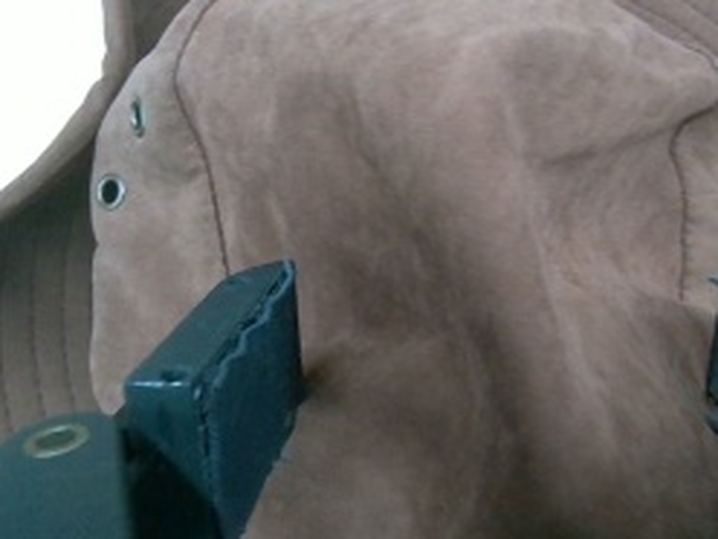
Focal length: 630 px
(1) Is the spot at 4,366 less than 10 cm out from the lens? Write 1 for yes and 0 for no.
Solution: 0
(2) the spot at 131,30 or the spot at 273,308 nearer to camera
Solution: the spot at 273,308
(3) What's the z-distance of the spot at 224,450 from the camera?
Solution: 7.3 cm
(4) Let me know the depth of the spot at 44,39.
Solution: 23.5 cm
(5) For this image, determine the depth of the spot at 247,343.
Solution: 7.8 cm
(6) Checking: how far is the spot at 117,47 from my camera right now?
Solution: 22.3 cm
